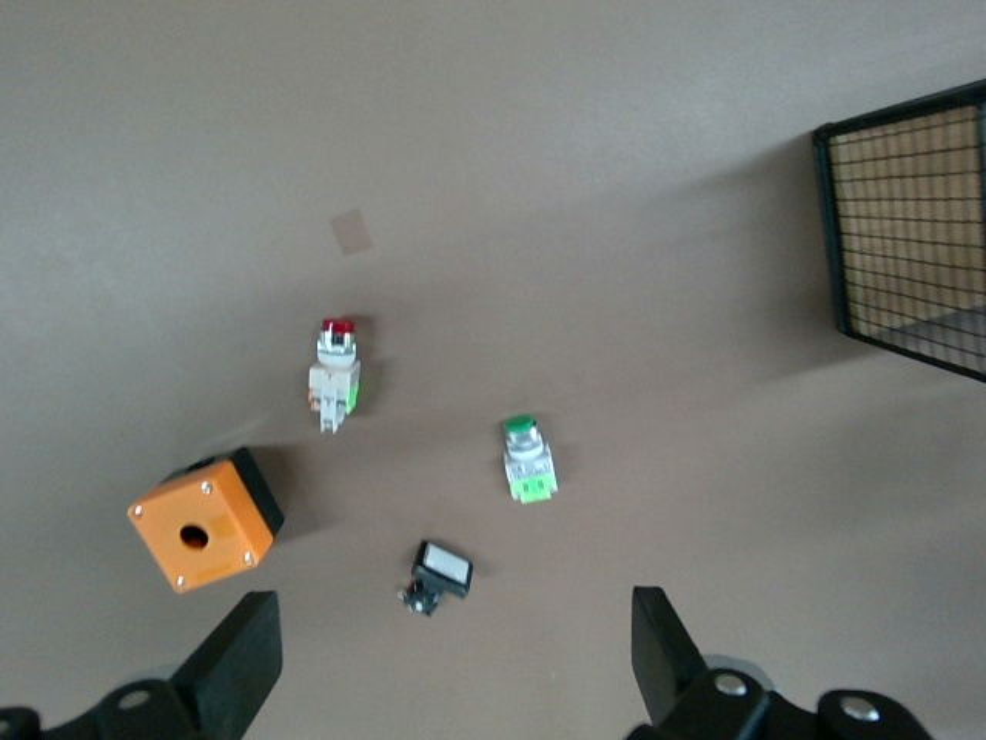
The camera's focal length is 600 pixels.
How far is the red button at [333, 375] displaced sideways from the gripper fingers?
Seen from the wrist camera, the red button at [333, 375] is offset from the fingertips by 111 millimeters left.
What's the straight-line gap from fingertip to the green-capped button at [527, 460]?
Measured at the fingertips, my distance to the green-capped button at [527, 460] is 304 millimeters.
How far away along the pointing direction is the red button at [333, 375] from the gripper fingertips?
The along-axis distance from the fingertips to the red button at [333, 375] works out to 278 millimeters.
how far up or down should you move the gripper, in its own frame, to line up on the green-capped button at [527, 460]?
In the tool frame, the vertical correction needed to align with the green-capped button at [527, 460] is 29 millimeters down.
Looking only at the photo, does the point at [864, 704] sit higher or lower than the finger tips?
The point at [864, 704] is lower in the photo.
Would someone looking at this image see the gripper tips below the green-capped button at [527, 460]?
Yes.
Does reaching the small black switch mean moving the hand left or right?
Horizontally, the small black switch is offset from the gripper to the left.
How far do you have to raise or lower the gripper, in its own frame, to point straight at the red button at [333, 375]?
The up/down move of the end effector in its own frame that lines it up with the red button at [333, 375] is 39 millimeters up.
